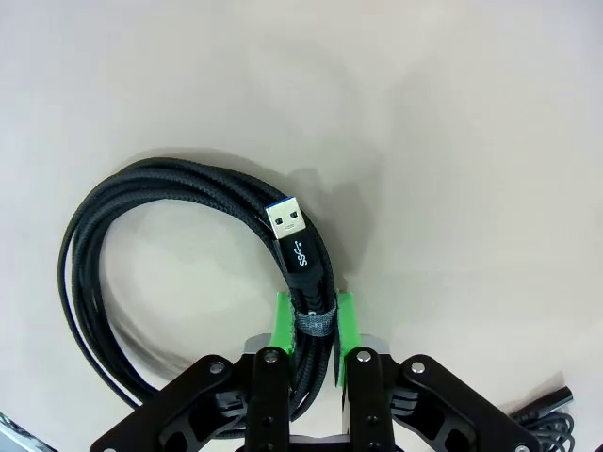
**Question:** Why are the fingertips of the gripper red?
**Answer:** The fingertips of the gripper are green, not red.

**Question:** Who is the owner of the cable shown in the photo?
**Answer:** The photo cannot tell.

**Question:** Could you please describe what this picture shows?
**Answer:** A gripper with green fingertips is positioned around a coiled black USB cable on a pale surface, with part of another black cable visible at the lower right.

**Question:** I'd like to know which is nearer the camera: the round coil at (188, 176) or the point at (13, 306).
**Answer:** round coil at (188, 176)

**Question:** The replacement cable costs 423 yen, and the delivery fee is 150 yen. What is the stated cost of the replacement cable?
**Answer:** The replacement cable costs 423 yen.

**Question:** Report the point-to-point distance between the blue tongue at (280, 201) and the point at (316, 240). Measure in cm. Digits only.
**Answer:** 2.2

